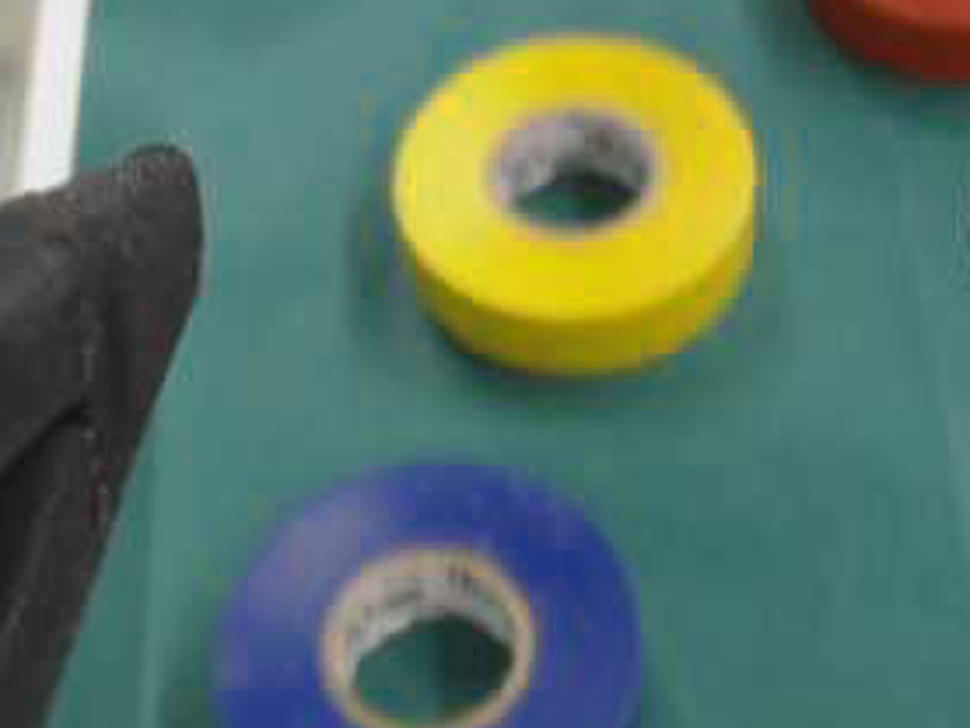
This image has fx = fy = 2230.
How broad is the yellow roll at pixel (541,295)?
7.3 cm
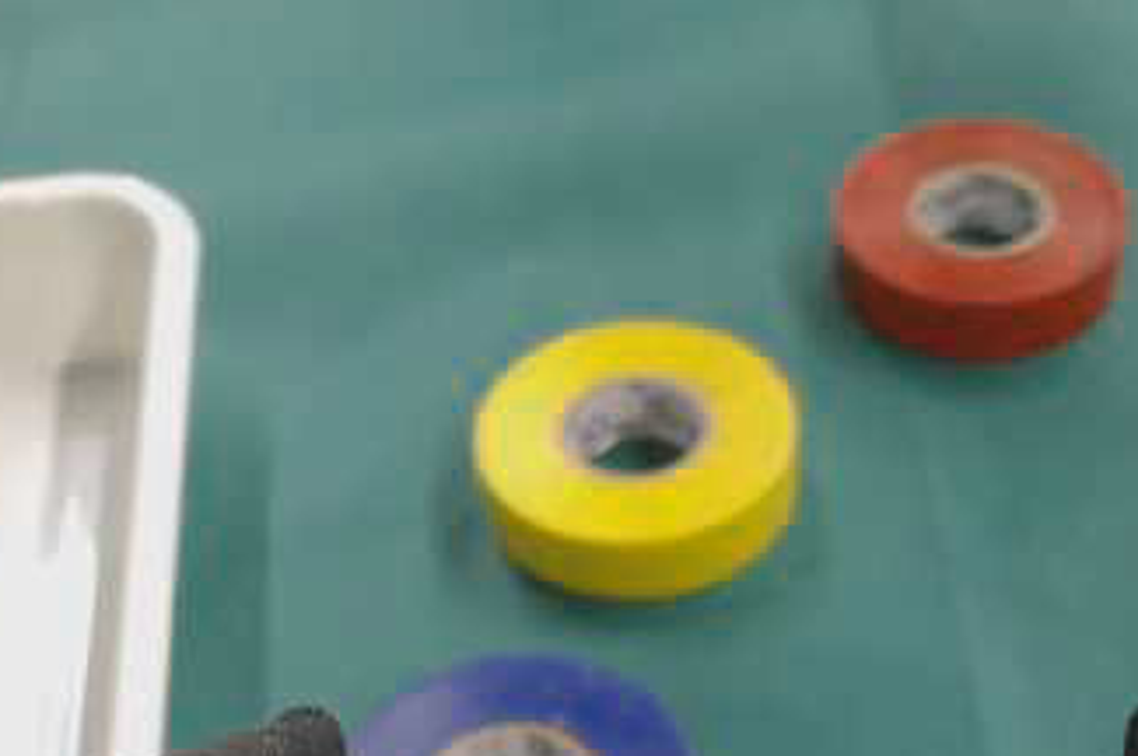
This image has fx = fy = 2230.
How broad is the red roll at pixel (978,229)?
7.2 cm
